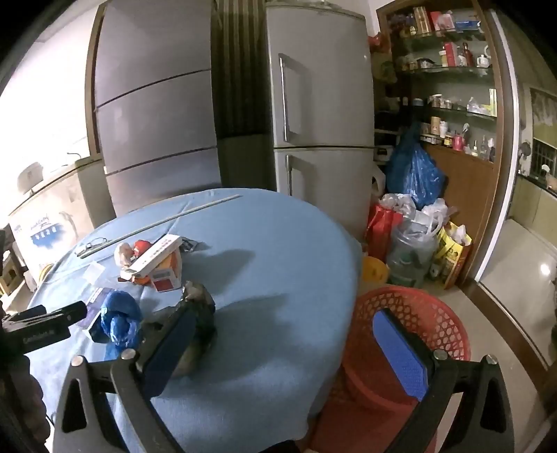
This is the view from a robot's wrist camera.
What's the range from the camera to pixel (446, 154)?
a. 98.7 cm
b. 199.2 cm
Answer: a
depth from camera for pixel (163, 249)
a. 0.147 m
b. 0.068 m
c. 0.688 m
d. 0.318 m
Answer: d
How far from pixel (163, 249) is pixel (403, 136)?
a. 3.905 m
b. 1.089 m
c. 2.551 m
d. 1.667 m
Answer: d
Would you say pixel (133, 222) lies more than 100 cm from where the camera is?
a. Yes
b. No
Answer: b
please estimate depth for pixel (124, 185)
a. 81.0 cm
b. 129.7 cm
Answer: a
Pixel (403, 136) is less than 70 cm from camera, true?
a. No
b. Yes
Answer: a
